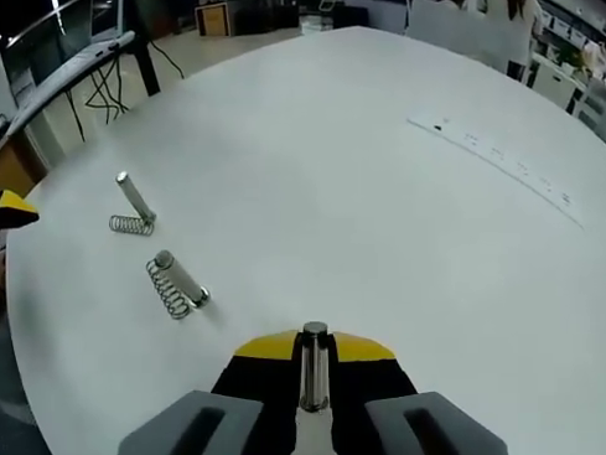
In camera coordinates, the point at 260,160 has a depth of 26.8 centimeters.
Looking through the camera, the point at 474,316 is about 15.8 centimeters away.
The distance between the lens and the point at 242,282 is 18.6 centimeters.
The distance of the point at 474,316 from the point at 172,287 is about 22.9 centimeters.
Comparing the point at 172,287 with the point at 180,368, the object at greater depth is the point at 172,287.
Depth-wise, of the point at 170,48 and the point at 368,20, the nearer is the point at 368,20.
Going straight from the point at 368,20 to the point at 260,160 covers 449.7 centimeters.
